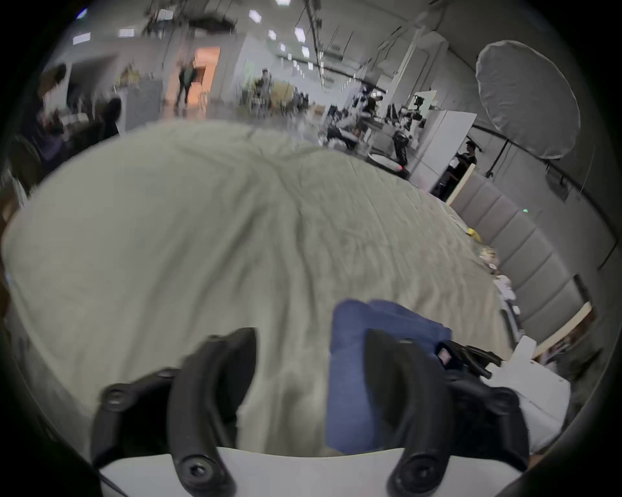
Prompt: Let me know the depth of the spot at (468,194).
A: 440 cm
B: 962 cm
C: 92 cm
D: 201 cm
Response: C

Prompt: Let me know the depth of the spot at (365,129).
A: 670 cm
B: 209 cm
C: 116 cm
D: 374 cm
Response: D

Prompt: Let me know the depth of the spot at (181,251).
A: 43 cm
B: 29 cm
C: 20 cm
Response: C

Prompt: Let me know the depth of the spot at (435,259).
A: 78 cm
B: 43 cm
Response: B

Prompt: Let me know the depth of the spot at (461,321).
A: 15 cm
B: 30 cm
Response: B

